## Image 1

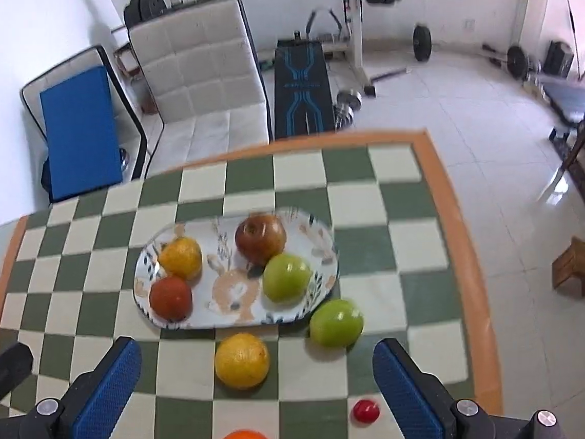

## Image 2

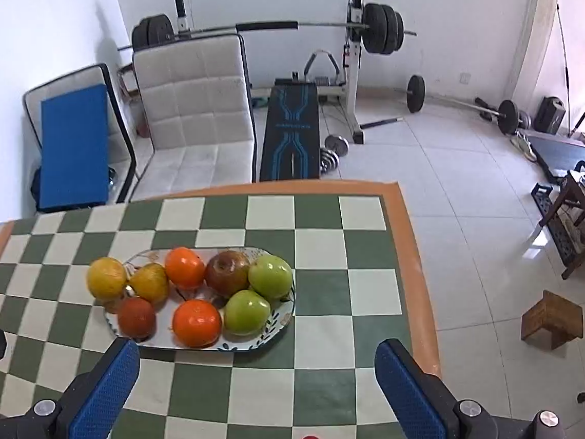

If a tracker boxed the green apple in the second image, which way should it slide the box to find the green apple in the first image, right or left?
right
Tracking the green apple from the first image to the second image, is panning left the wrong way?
no
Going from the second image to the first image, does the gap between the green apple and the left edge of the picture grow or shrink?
grow
